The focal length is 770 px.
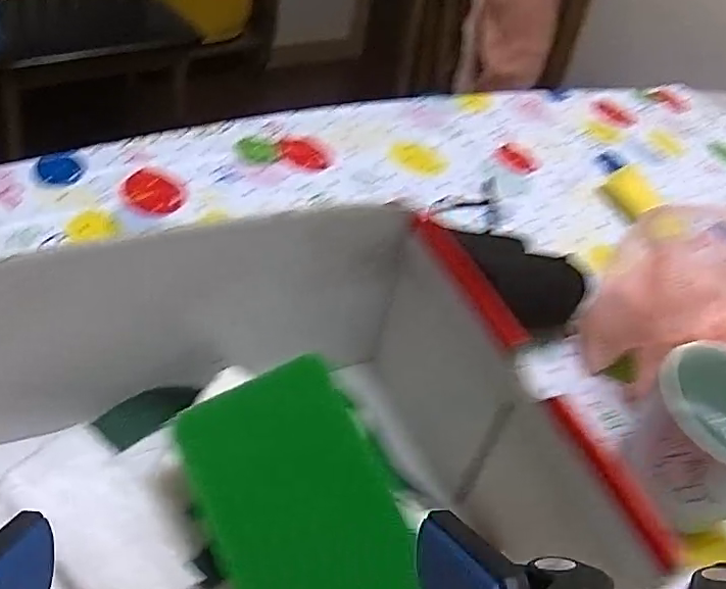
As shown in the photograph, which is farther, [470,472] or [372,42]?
[372,42]

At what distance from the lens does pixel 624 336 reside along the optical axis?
1.420 feet

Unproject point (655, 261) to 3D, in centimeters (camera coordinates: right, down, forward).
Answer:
(17.1, -2.0, 42.4)

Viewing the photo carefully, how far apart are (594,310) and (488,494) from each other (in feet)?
0.543

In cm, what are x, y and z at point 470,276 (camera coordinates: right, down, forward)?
(4.6, -0.8, 32.9)

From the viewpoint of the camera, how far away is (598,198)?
61.2cm

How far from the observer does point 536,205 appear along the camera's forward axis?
58.3 centimetres

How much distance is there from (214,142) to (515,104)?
0.998ft

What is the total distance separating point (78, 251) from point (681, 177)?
0.586 meters

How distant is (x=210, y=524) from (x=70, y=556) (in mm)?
52

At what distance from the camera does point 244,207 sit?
506mm

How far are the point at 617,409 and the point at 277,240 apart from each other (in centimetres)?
23.3

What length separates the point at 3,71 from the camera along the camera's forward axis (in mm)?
1238

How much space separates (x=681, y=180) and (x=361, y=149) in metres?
0.318

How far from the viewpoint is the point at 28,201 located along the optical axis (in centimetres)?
46.9

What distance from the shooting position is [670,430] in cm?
34.5

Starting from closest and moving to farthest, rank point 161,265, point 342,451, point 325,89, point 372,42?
point 342,451 → point 161,265 → point 325,89 → point 372,42

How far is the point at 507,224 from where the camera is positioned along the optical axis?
55.4cm

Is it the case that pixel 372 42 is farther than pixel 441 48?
Yes

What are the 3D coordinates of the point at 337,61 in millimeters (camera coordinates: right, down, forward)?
(-65, -727, 2324)

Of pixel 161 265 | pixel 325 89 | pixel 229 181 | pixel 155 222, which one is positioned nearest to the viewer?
pixel 161 265

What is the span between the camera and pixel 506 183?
598 mm

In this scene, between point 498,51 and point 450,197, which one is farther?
point 498,51
